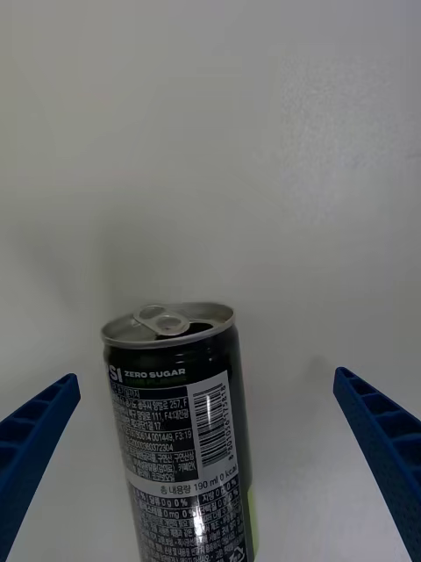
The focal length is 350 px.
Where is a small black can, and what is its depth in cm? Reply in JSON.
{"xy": [180, 421], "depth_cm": 11.6}
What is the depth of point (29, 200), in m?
0.160
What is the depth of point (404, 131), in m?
0.137
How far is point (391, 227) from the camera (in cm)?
14.3
